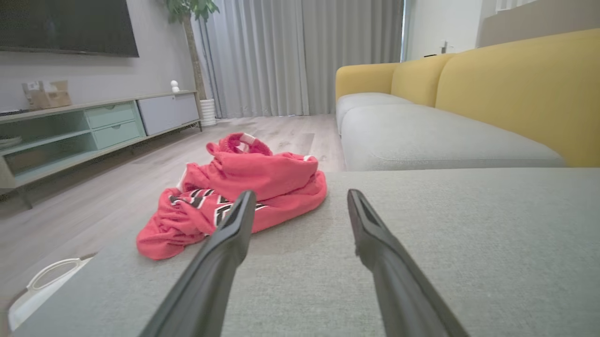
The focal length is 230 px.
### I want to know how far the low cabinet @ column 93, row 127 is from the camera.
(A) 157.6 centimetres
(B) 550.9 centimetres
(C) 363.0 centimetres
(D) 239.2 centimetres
A

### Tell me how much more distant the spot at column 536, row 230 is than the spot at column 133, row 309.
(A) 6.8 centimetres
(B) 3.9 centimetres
B

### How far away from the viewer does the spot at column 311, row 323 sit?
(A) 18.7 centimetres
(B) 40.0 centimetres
A

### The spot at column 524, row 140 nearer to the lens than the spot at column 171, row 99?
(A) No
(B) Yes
B

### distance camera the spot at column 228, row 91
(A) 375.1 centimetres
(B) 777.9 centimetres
A

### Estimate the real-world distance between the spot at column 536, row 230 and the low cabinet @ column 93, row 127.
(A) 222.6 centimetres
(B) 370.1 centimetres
A

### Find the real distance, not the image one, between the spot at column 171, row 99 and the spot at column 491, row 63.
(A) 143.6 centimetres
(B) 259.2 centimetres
B

